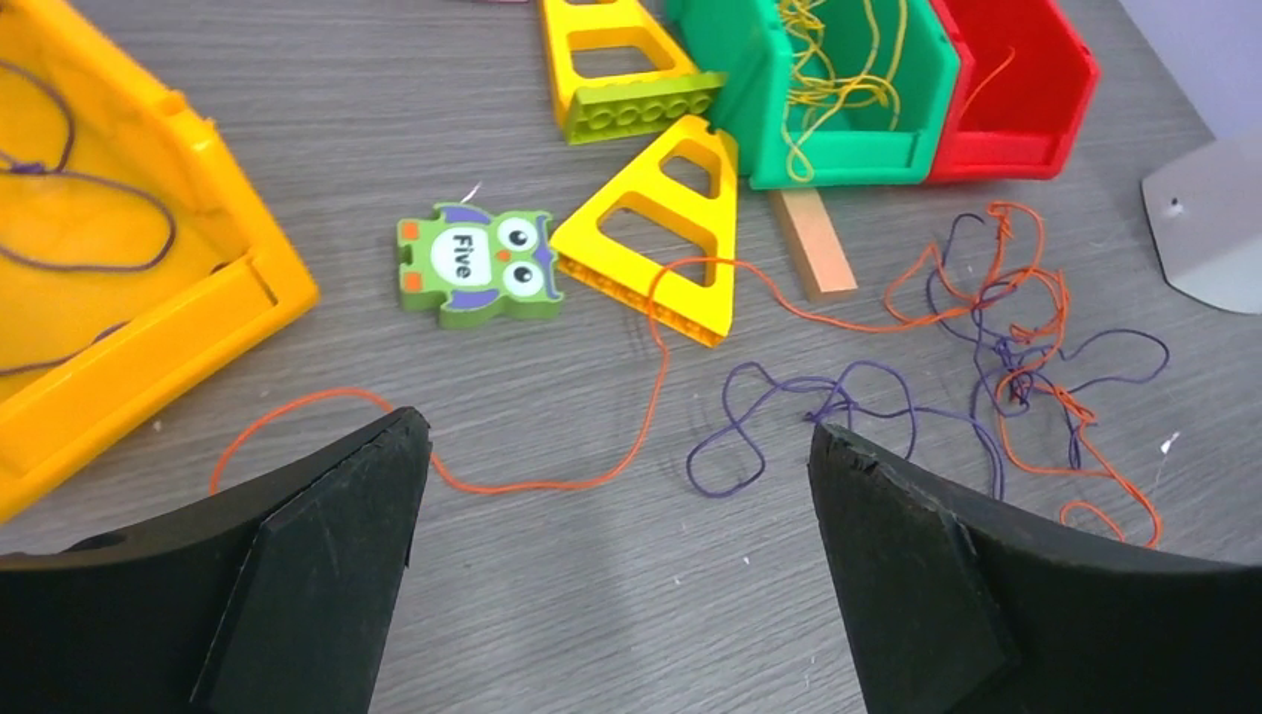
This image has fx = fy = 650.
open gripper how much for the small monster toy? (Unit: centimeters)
6.8 centimetres.
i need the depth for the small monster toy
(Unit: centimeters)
28.2 centimetres.
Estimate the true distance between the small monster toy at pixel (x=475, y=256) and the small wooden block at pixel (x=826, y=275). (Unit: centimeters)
18.7 centimetres.
